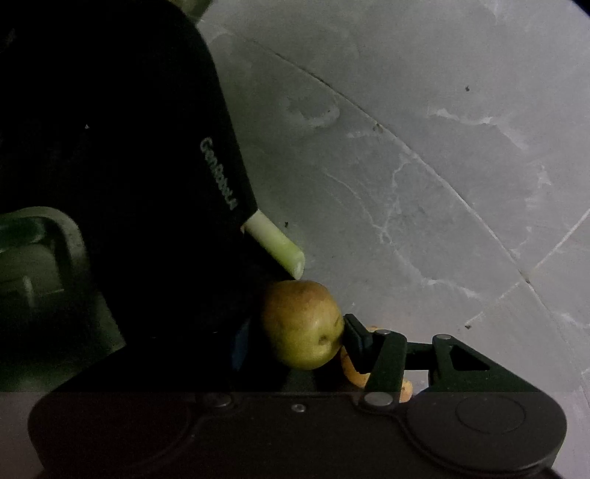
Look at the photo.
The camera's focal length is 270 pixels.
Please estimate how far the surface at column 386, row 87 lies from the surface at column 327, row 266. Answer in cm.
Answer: 15.2 cm
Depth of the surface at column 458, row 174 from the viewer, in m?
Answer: 0.156 m
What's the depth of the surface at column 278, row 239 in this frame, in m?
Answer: 0.238 m
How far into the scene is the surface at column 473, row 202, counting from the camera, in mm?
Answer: 155 mm
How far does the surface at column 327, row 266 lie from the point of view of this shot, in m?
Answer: 0.233 m
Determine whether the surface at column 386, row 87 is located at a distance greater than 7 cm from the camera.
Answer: yep
